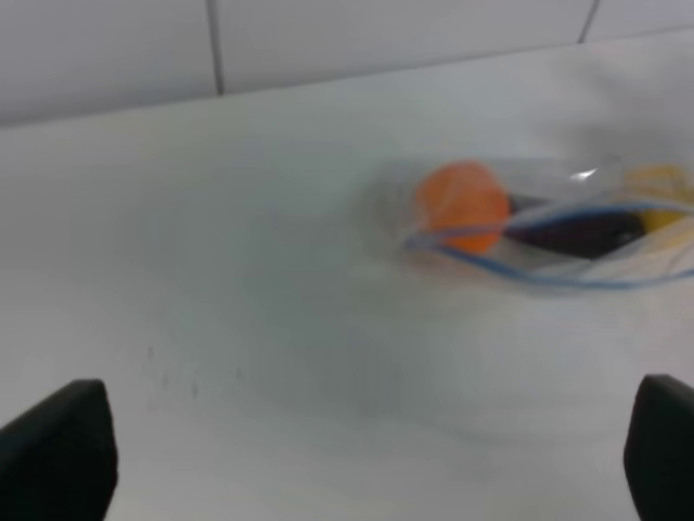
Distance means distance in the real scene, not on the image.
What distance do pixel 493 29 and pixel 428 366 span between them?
1.186 ft

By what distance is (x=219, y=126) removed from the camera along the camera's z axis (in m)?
0.57

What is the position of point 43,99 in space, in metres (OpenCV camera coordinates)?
(-0.264, -0.137, 0.581)

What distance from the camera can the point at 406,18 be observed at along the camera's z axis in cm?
61.4

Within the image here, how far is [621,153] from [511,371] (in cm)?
24.7

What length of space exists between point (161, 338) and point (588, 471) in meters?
0.29

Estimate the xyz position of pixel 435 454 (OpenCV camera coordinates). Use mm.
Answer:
(55, 121, 408)

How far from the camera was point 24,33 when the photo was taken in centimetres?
53.3

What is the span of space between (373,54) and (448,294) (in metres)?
0.28

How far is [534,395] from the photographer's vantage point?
1.422 feet

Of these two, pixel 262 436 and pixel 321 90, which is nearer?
pixel 262 436

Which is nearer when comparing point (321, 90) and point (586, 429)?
point (586, 429)

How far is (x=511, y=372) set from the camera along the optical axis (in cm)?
44.3

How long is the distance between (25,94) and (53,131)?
41mm

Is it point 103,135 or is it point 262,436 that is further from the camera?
point 103,135

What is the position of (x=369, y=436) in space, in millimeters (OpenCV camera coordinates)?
(14, 112, 412)

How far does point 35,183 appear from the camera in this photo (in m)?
0.53

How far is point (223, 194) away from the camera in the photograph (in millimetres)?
525

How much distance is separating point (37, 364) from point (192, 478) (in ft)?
0.43

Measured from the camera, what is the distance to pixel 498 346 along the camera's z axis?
1.495 ft

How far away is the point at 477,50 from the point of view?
65.3cm
